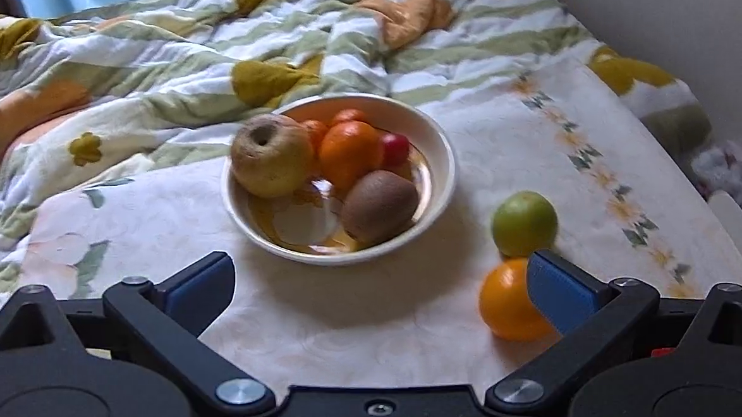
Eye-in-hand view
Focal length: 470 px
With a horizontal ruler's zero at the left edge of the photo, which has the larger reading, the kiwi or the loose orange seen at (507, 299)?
the loose orange

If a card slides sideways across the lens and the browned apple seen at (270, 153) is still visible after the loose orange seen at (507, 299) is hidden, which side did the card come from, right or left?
right

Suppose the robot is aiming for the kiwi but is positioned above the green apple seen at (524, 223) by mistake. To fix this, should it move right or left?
left

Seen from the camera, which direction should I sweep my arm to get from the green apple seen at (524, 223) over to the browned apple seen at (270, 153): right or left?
left

